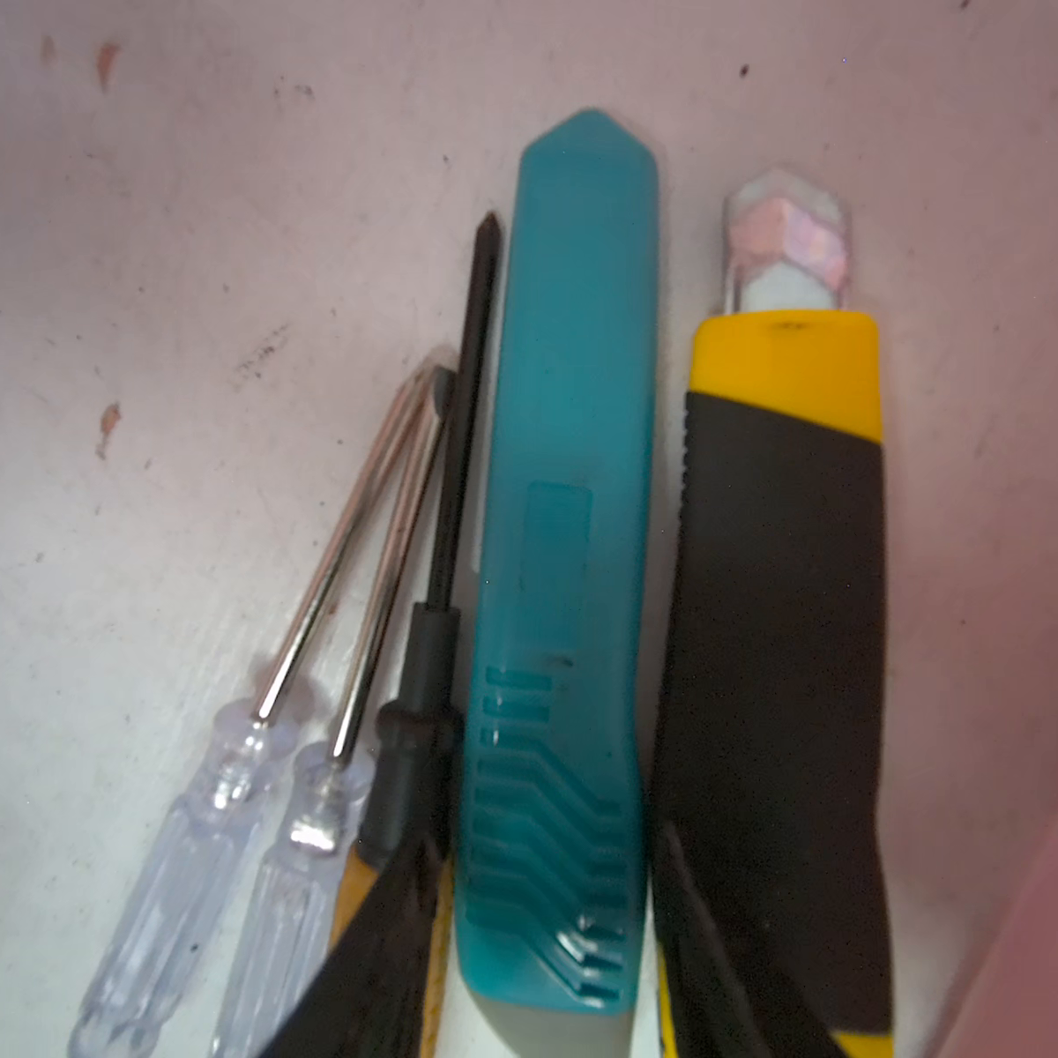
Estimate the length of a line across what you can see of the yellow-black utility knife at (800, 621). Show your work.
Actual span ≈ 3.3 cm
Edge pixels: (670, 623), (886, 620)
Apparent span = √((886 − 670)² + (623 − 620)²) = 216 px
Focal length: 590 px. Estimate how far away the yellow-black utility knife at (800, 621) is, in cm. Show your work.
Distance from the camera = focal length × actual span ÷ apparent span = 590 × 3.3 ÷ 216 = 9.0 cm
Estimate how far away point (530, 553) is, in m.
0.099
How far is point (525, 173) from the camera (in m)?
0.100
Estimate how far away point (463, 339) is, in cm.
10.9
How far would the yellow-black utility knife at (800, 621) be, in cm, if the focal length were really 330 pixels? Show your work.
Distance from the camera = focal length × actual span ÷ apparent span = 330 × 3.3 ÷ 216 = 5.0 cm
